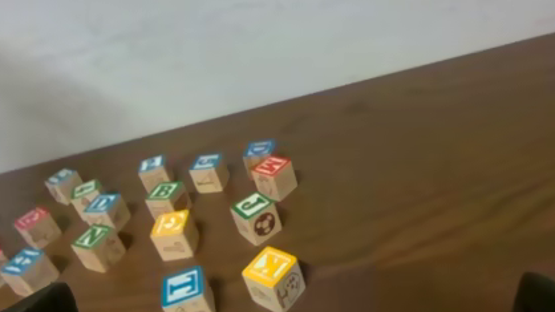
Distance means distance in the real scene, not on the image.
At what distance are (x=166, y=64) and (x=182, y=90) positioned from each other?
0.04 m

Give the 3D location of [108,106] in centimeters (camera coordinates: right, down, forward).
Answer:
(-24.0, -7.0, 61.8)

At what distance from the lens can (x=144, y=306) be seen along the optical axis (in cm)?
34.2

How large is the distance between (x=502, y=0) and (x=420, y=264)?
1.487 ft

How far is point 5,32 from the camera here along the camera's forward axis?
56.1 centimetres

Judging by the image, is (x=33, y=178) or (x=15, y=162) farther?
(x=15, y=162)

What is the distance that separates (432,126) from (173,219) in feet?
0.94

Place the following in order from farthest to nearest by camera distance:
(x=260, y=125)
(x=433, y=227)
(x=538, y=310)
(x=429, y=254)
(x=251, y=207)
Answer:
1. (x=260, y=125)
2. (x=251, y=207)
3. (x=433, y=227)
4. (x=429, y=254)
5. (x=538, y=310)

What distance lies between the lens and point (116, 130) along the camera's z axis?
2.092 ft

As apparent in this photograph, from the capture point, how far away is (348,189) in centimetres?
40.5

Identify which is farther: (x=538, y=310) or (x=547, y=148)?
(x=547, y=148)

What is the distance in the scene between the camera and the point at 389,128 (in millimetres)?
485

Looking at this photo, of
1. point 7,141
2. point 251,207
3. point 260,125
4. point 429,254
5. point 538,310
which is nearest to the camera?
point 538,310

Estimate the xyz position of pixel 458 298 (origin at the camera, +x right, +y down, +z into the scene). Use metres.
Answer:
(0.118, 0.092, 0.275)

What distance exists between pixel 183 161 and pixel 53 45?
237 millimetres

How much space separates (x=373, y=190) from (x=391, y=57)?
286 mm

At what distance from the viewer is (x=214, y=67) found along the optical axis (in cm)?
60.0

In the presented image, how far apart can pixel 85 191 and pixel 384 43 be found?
429mm

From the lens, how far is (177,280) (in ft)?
1.02

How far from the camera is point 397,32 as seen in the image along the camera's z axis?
595mm

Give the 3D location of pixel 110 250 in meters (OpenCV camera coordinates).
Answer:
(-0.151, 0.086, 0.393)

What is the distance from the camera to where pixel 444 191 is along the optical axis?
36.9 centimetres

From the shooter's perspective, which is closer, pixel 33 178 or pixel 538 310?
pixel 538 310
